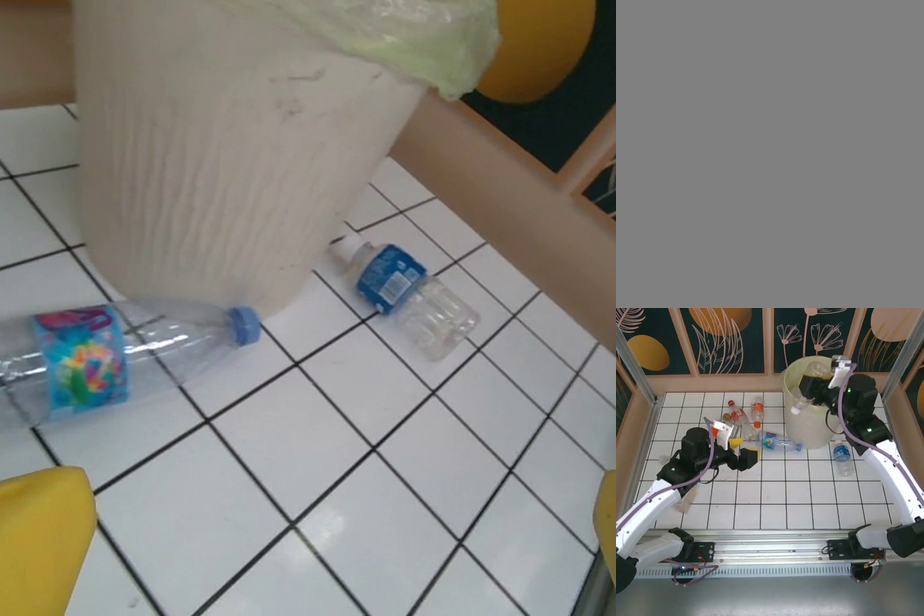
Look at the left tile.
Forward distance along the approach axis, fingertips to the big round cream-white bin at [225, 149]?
249 millimeters
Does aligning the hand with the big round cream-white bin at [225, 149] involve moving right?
no
